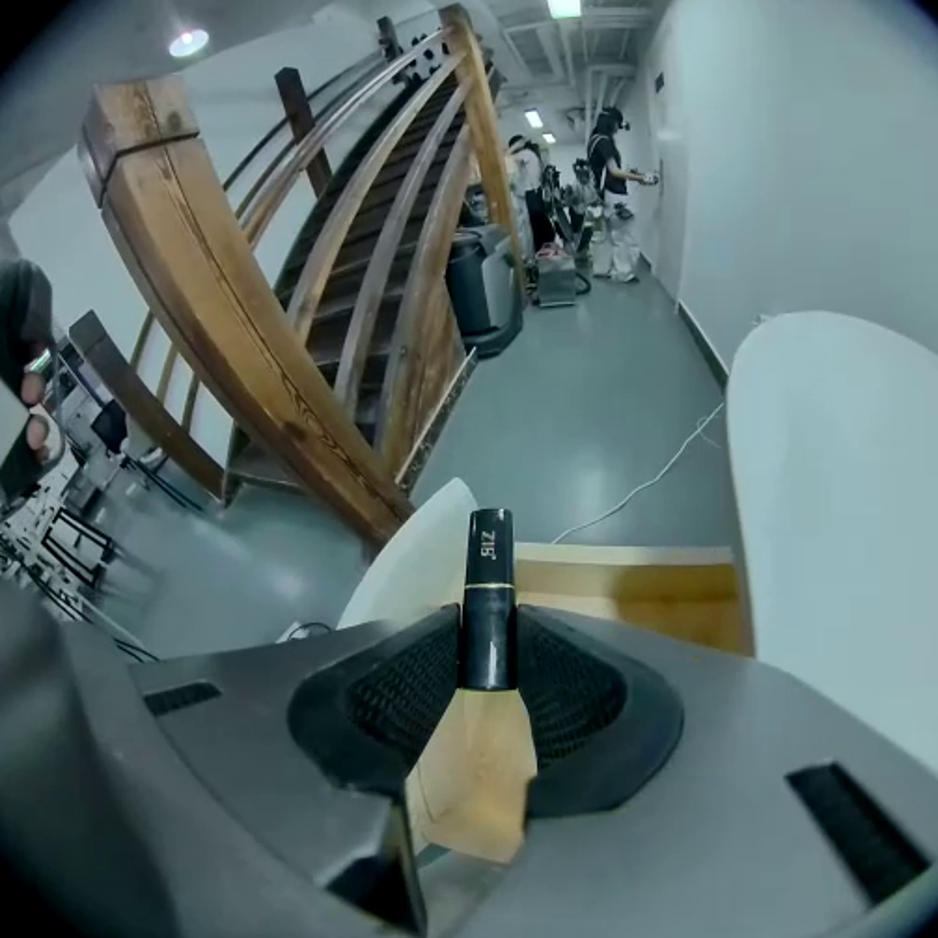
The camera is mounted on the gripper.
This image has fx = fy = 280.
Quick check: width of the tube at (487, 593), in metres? 0.021 m
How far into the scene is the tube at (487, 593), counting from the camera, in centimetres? 10.9 cm
